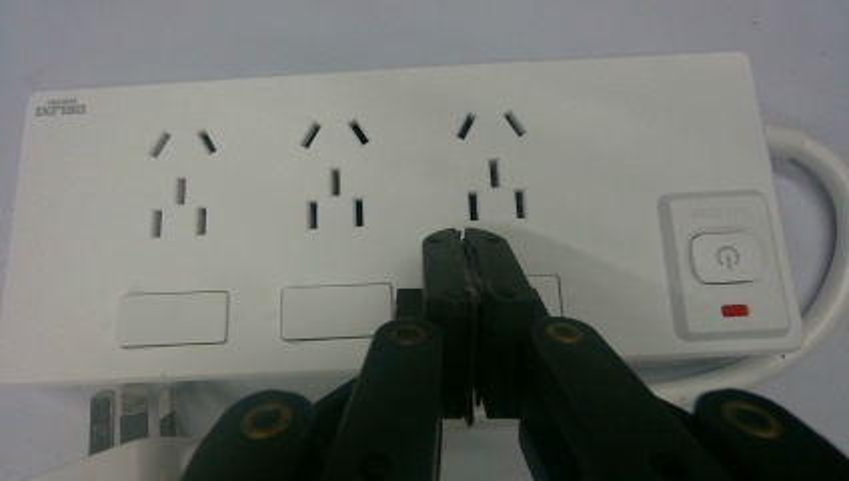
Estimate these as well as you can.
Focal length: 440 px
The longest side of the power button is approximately 2 centimeters.
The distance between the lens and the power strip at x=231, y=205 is 12 centimeters.
